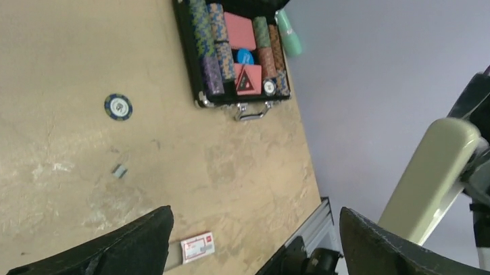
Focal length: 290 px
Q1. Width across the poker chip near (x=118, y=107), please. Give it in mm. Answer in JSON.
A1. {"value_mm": 37}

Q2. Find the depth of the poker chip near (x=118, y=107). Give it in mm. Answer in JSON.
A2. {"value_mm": 421}

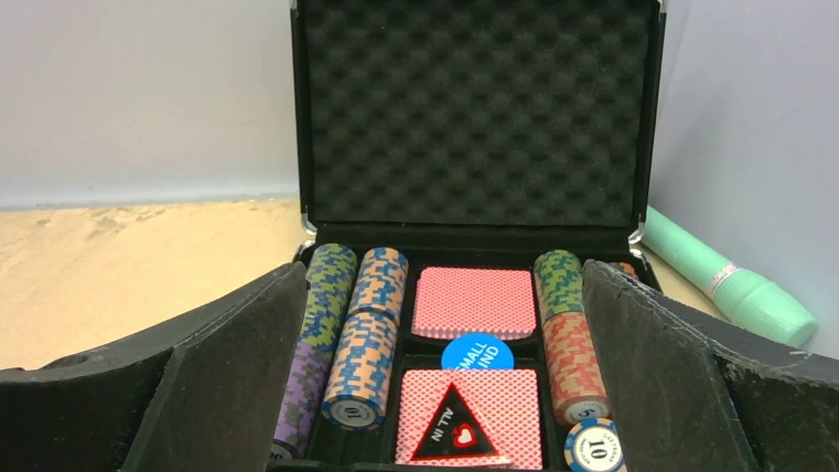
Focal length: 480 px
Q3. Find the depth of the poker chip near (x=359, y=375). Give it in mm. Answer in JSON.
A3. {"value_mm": 298}

